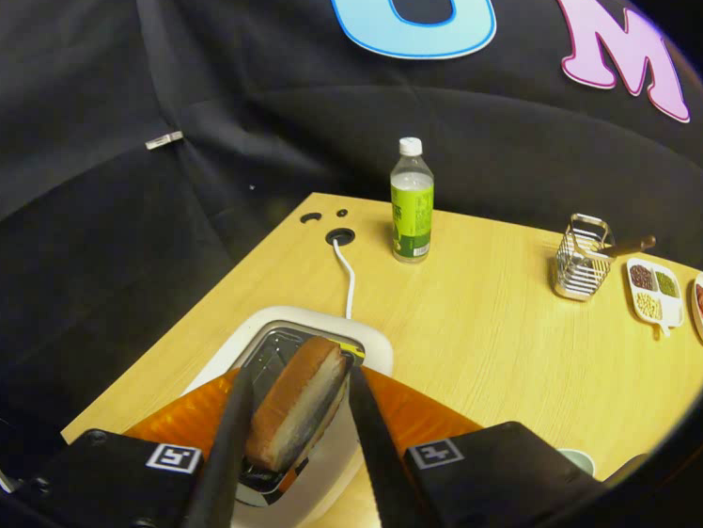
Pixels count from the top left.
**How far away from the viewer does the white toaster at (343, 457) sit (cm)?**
The white toaster at (343, 457) sits about 13.2 cm away.

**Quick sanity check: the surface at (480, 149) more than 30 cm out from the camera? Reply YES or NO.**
YES

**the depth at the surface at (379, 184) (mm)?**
Approximately 662 mm.

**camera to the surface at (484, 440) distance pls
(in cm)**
The surface at (484, 440) sits about 7.1 cm away.

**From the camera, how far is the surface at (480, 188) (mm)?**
I'd estimate 567 mm.

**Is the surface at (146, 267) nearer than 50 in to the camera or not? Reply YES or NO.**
YES

